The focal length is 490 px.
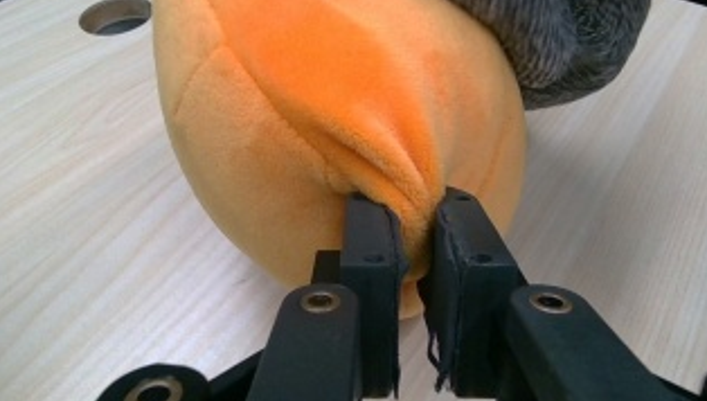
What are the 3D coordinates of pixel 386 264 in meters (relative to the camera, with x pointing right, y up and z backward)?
(0.005, -0.010, -0.074)

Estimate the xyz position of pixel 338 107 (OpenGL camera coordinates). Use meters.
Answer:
(-0.002, 0.016, -0.086)

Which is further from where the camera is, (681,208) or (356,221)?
(681,208)

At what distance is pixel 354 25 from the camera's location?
0.091 metres

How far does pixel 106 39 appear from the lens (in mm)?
324

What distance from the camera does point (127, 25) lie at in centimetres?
34.1

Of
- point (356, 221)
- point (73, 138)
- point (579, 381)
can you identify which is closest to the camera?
point (579, 381)

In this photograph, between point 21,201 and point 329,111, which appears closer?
point 329,111

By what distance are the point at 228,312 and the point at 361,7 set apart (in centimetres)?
14.5

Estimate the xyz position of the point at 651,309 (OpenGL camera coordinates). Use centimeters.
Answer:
(12.3, -4.5, -19.6)

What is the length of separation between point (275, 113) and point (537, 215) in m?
0.171

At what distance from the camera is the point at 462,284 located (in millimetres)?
73

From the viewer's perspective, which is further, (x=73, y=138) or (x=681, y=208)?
(x=73, y=138)

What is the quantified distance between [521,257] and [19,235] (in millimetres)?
226

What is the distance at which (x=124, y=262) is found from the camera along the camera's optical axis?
0.215 meters

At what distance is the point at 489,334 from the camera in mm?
74

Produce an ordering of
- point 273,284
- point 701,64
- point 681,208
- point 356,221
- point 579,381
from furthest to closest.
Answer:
point 701,64 > point 681,208 > point 273,284 > point 356,221 > point 579,381

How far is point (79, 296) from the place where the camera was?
0.674ft

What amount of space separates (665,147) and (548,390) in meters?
0.247

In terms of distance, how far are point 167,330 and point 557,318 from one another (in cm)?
16.9

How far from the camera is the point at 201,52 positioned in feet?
0.309

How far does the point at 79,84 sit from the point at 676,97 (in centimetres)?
35.1

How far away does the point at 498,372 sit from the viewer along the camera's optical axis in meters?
0.074
